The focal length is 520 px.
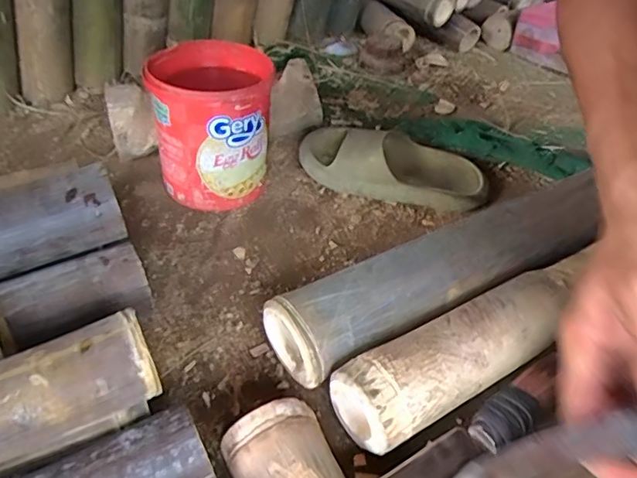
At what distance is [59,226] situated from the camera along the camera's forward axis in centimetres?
44.0

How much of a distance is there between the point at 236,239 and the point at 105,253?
6.53 inches

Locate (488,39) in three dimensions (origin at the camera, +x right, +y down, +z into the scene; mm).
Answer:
(345, -404, 1049)

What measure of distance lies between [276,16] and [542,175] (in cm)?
54.9

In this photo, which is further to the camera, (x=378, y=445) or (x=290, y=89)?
(x=290, y=89)

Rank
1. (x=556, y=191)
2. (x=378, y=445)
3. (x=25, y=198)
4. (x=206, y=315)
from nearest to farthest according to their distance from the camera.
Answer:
1. (x=378, y=445)
2. (x=25, y=198)
3. (x=206, y=315)
4. (x=556, y=191)

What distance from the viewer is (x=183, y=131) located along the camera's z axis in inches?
22.12

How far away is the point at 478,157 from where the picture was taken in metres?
0.735

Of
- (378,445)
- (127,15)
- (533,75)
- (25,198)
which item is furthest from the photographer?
(533,75)

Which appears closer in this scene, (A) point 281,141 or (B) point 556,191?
(B) point 556,191

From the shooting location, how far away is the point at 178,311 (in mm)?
533

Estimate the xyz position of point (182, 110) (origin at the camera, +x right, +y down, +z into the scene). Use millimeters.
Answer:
(-142, -134, 541)

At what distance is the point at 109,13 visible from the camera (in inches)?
29.56

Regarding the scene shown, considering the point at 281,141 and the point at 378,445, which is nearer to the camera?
the point at 378,445

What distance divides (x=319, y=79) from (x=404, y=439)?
62.7cm

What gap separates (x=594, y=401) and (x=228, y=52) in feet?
1.770

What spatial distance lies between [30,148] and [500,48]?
865 mm

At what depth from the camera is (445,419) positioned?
42.6 cm

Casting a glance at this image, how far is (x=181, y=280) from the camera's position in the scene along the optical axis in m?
0.558

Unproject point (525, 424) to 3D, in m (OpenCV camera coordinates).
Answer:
(0.167, 0.149, 0.419)

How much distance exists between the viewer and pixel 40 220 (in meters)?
0.435

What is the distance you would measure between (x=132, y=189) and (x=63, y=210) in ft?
0.683

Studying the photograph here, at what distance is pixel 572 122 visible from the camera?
0.860m
